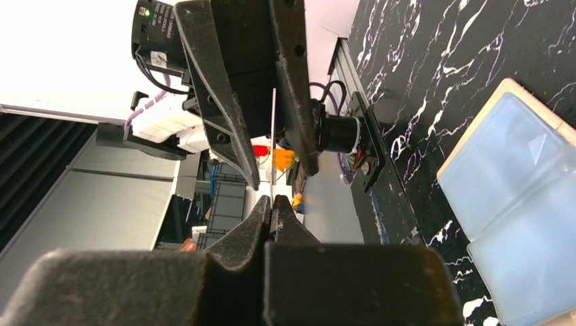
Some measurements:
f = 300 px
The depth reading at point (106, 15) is 62.8 cm.
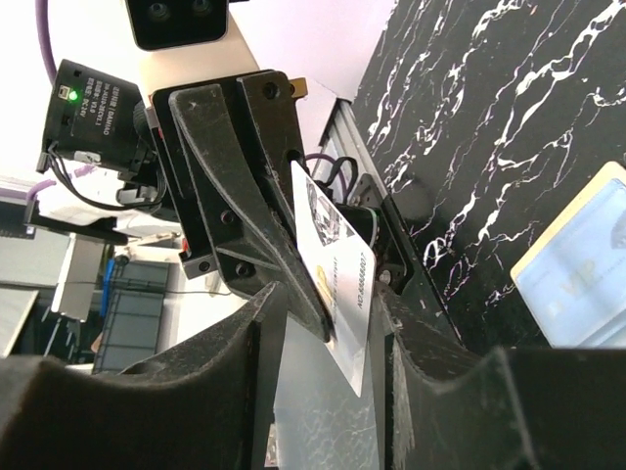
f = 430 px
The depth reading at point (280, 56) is 67.3 cm.
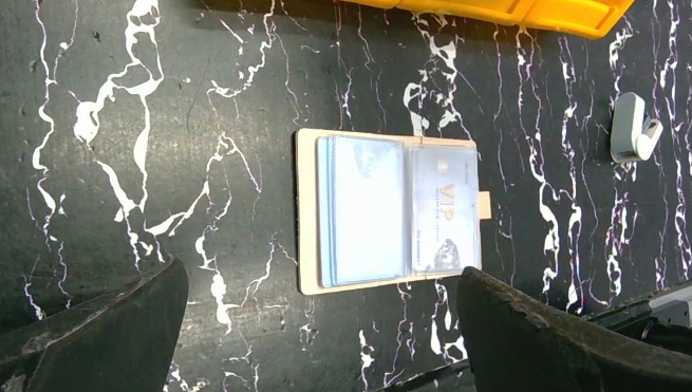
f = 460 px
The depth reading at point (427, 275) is 33.3 cm.
